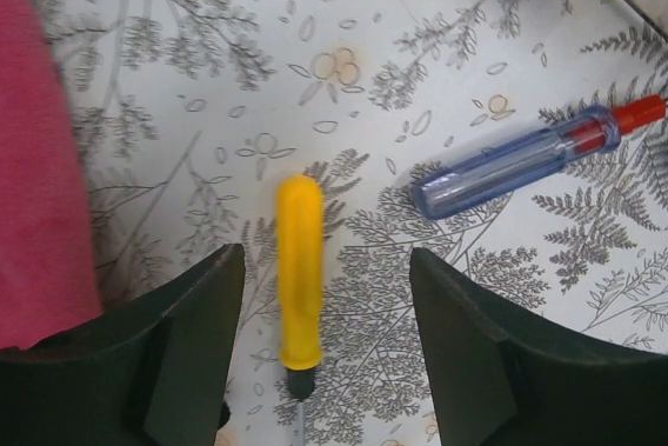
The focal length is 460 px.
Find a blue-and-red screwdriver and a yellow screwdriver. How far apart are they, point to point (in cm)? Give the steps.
Blue-and-red screwdriver: pixel (487, 175), depth ≈ 17.5 cm
Yellow screwdriver: pixel (299, 195), depth ≈ 17.1 cm
Offset across the image ≈ 7.2 cm
Depth offset = 17.5 − 17.1 = 0.4 cm
Distance = √(offset across the image² + depth offset²) = √(7.2² + 0.4²) = 7.2 cm
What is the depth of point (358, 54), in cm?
17.3
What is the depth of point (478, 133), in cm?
18.8
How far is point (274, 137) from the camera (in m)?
0.179
